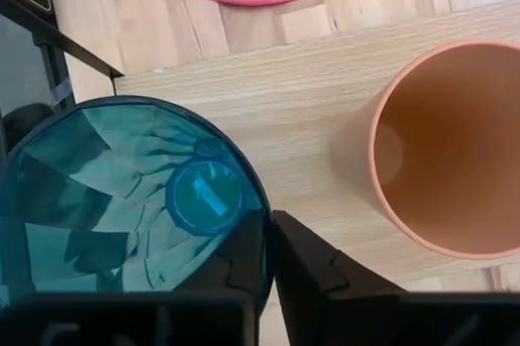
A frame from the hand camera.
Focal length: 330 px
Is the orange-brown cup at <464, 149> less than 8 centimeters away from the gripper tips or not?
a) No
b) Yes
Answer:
a
